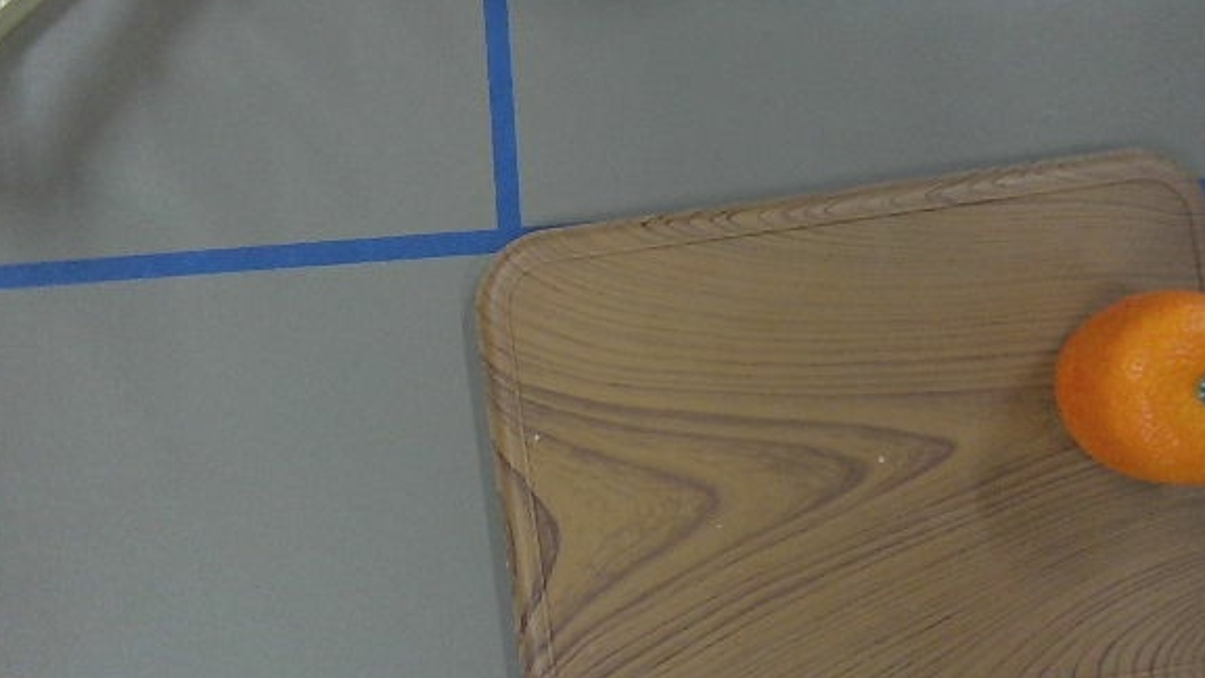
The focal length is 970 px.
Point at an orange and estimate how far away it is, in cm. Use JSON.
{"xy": [1151, 367], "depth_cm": 34.0}
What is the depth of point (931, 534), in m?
0.387
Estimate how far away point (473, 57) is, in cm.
41.1
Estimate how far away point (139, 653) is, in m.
0.394
